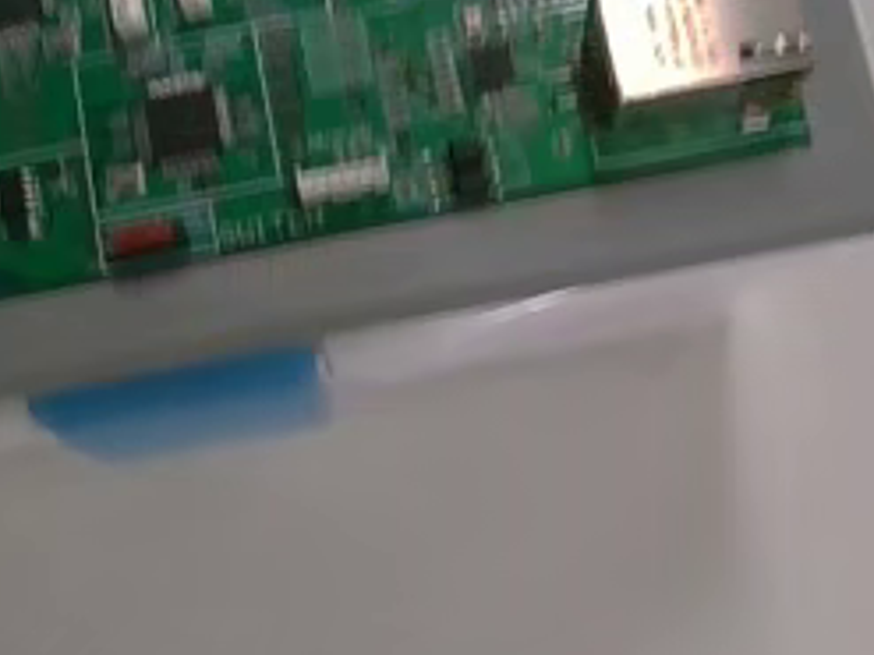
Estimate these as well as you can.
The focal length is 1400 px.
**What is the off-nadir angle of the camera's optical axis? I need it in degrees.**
13

